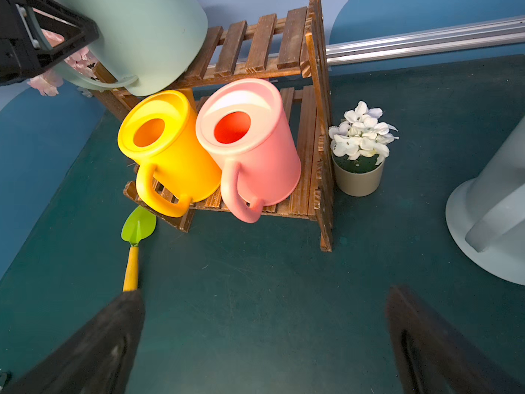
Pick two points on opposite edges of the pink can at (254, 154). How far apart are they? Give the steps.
Real size ≈ 14.3 cm
Edges: (226, 85), (275, 203)
Size in the image = √((275 - 226)² + (203 - 85)²) = 128 px
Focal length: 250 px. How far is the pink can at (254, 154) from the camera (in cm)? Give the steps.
Depth = focal length · real size / size in the image = 250 · 14.3 / 128 = 27.9 cm
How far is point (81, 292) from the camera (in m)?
0.528
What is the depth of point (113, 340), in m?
0.075
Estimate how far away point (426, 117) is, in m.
0.491
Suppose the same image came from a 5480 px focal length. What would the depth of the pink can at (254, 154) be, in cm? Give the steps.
Depth = focal length · real size / size in the image = 5480 · 14.3 / 128 = 612.2 cm
